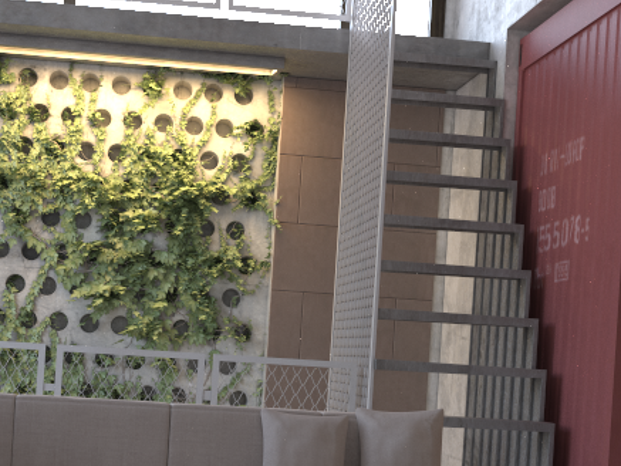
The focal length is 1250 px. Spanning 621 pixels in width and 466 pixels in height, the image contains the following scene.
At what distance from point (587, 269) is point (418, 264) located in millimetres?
1012

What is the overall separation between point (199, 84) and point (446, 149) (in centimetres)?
192

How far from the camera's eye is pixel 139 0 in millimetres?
8420

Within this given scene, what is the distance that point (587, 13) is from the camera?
7237mm

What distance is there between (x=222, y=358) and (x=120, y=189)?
2543 millimetres

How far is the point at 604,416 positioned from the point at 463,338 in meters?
2.41

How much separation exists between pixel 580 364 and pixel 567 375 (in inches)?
8.3

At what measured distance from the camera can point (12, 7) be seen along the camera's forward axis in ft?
27.2

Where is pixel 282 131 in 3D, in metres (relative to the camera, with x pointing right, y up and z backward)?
(-0.21, 0.74, -9.33)

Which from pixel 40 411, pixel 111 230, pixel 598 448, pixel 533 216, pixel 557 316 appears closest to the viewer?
pixel 40 411

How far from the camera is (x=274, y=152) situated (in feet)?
31.0

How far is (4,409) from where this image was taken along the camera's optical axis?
486 centimetres

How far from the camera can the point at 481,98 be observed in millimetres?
8343

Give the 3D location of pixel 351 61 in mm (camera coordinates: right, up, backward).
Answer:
(267, 1118, -8399)

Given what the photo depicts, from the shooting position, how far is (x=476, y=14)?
30.2 feet

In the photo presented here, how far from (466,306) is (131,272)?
8.10 feet

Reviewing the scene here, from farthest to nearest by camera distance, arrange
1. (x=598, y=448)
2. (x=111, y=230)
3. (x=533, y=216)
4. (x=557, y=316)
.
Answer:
(x=111, y=230) > (x=533, y=216) > (x=557, y=316) > (x=598, y=448)

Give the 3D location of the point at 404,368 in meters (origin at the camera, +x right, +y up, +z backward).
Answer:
(0.52, -0.76, -6.96)

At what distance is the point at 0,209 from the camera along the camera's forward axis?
360 inches

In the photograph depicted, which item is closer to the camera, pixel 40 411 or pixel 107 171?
pixel 40 411

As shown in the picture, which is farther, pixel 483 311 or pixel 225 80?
pixel 225 80

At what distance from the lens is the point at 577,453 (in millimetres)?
6780
